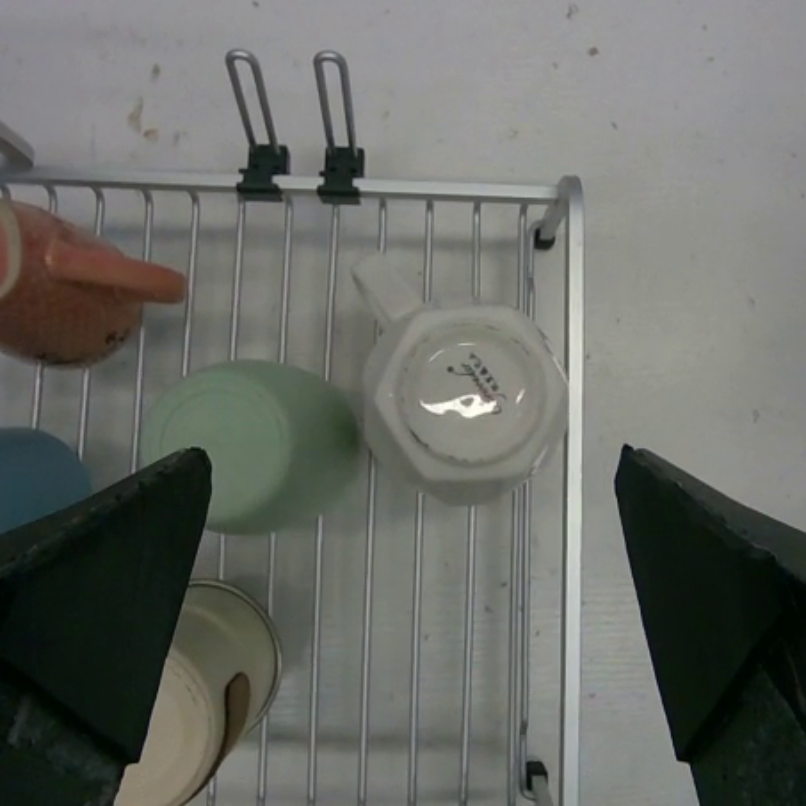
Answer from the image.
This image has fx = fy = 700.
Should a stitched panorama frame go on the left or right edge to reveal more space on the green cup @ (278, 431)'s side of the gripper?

Left

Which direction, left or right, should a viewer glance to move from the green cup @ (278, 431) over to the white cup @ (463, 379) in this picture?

Right

